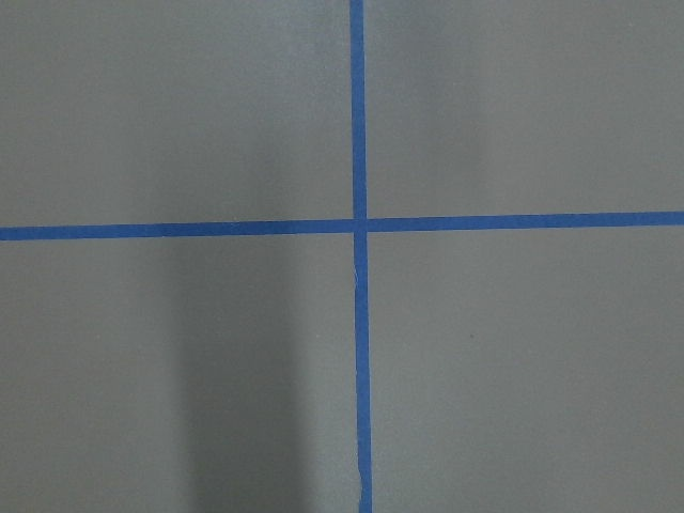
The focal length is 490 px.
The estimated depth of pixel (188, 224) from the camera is 15 inches.
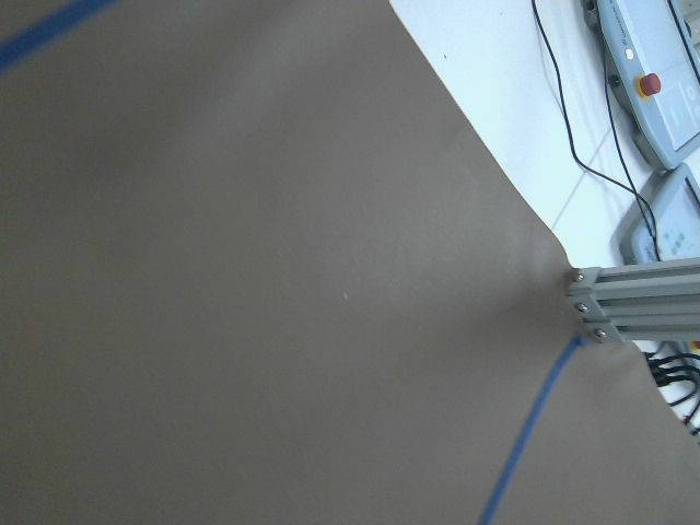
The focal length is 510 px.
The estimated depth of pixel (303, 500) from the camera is 12 inches.
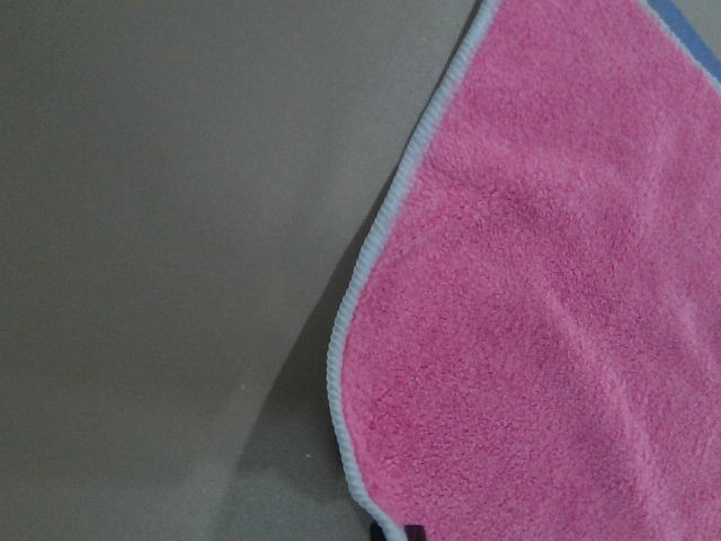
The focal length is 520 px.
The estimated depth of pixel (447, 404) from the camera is 7 inches.
